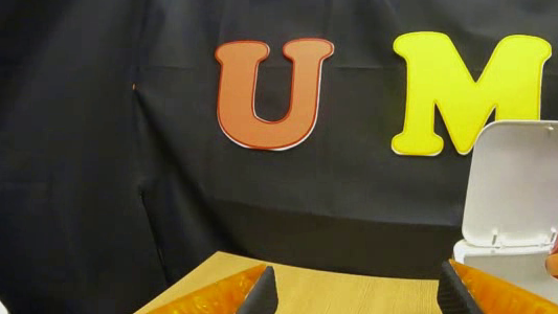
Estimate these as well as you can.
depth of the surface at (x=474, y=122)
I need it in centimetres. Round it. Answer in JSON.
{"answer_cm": 56}
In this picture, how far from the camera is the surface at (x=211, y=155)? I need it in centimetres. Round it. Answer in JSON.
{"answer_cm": 79}
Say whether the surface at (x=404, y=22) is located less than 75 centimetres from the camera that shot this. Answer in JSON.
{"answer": true}
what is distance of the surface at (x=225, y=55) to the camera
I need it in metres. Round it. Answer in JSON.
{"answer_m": 0.73}
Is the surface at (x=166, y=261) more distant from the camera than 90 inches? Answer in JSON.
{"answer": false}
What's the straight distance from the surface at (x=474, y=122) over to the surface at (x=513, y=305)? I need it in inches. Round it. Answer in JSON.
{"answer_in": 23}
